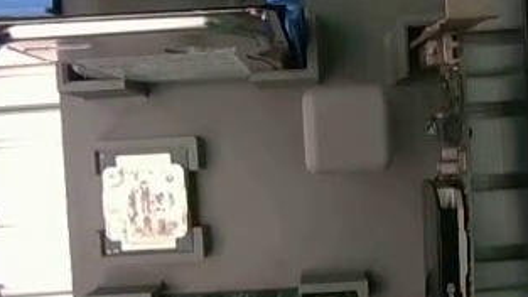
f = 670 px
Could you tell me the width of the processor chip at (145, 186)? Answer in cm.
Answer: 4.4 cm
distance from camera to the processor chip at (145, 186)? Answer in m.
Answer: 0.344 m
